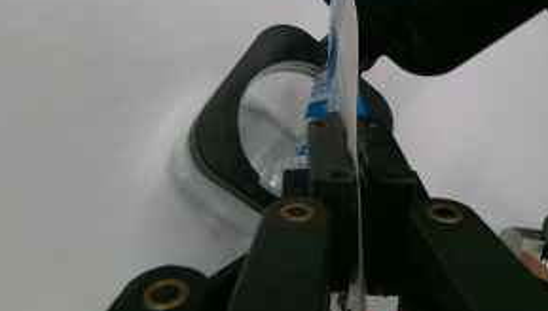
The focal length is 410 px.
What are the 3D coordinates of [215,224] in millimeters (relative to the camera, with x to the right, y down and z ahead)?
(-31, 37, 227)

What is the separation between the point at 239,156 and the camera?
0.504ft

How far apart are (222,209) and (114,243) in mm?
56

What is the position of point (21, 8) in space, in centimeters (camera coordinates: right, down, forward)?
(-12.6, -7.4, 21.2)

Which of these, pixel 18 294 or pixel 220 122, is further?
pixel 18 294

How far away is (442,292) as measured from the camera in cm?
6.1

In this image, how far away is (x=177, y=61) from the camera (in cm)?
23.7

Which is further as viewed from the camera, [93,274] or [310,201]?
[93,274]

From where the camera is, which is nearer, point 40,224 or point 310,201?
point 310,201

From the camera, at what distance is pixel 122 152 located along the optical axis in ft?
0.712

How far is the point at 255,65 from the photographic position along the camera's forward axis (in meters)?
0.163

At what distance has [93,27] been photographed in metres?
0.223

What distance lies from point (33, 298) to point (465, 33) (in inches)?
8.52

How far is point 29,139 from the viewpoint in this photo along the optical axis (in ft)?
0.667

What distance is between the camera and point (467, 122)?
0.314m

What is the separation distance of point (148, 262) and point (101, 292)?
0.024m

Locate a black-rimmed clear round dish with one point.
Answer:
(268, 137)

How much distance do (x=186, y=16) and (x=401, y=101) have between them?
157 mm
